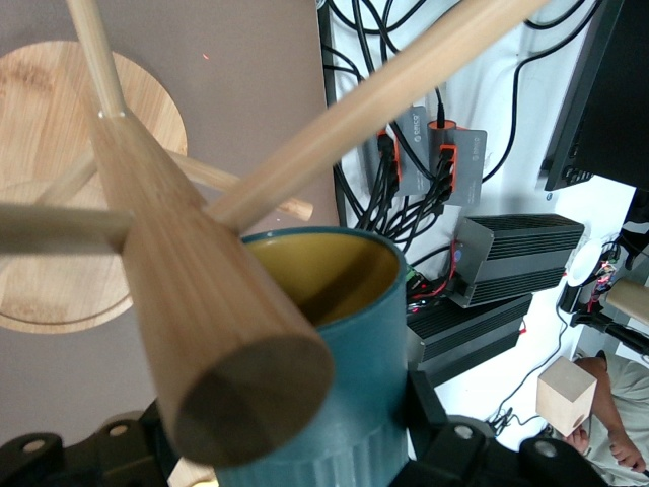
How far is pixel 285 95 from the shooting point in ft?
1.102

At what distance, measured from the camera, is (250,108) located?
32.5 centimetres

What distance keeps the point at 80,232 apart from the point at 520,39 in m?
0.535

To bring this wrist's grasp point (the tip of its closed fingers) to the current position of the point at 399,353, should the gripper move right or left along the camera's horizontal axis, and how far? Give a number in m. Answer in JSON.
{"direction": "right", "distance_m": 0.032}

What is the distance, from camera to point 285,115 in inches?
13.53

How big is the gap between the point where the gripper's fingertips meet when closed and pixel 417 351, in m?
0.421

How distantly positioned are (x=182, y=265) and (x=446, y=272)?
1.830ft

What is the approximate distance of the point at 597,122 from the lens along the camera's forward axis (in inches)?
16.30

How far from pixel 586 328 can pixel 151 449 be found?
1263 millimetres

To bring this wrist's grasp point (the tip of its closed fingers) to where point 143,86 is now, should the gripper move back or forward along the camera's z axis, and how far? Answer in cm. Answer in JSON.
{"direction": "forward", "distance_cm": 10.5}

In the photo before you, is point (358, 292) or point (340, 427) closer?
point (340, 427)

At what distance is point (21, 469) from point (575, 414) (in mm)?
1214

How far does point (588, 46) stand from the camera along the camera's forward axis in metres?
0.529

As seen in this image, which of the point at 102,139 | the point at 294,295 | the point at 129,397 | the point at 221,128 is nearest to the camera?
the point at 102,139

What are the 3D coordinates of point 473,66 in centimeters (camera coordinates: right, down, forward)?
(16.5, -20.6, 44.2)

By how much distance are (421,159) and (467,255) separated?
0.207 metres

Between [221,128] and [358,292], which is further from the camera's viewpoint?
[221,128]

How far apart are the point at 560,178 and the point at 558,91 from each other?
12.4 centimetres

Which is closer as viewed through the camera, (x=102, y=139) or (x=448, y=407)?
(x=102, y=139)

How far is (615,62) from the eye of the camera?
0.392 m

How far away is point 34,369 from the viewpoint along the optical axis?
0.327 meters

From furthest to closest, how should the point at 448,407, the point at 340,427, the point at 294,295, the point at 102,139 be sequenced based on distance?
the point at 448,407, the point at 294,295, the point at 102,139, the point at 340,427

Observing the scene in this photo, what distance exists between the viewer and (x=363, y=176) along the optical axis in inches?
16.80

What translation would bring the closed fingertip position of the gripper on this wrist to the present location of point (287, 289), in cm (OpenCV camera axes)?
(-0.7, -4.5, 0.1)

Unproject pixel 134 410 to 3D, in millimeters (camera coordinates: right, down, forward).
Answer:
(-197, 165, 397)

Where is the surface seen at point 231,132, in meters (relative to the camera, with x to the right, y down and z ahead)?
(-0.080, -0.096, 0.326)

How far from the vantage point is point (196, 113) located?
0.998ft
